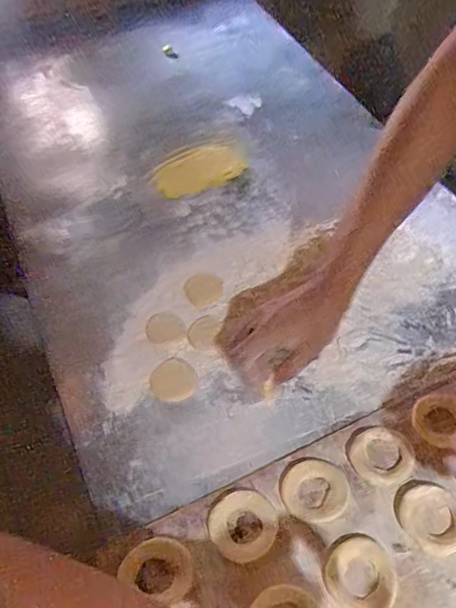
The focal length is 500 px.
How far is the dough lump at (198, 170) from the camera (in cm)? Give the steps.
Edge pixels: (151, 183), (241, 156)
Actual size ≈ 15.3 cm
Apparent size = √((241 - 151)² + (183 - 156)²) = 94 px
Distance = focal length × actual size / apparent size = 500 × 15.3 / 94 = 81.4 cm
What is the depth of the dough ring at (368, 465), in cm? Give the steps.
Edge pixels: (346, 455), (414, 455)
Actual size ≈ 7.5 cm
Apparent size = 414 - 346 = 68 px
Distance = focal length × actual size / apparent size = 500 × 7.5 / 68 = 55.1 cm
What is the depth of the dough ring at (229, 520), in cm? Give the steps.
Edge pixels: (241, 489), (241, 564)
Actual size ≈ 7.6 cm
Apparent size = 564 - 489 = 75 px
Distance = focal length × actual size / apparent size = 500 × 7.6 / 75 = 50.7 cm
